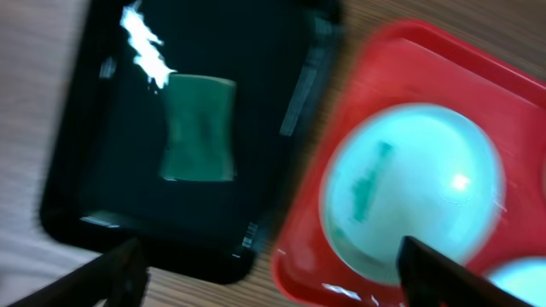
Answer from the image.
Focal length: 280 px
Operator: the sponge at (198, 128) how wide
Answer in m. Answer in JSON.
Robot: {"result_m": 0.057}
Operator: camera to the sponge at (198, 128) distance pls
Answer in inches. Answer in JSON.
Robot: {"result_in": 10.1}
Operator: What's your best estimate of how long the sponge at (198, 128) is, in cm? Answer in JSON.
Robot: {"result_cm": 9.8}
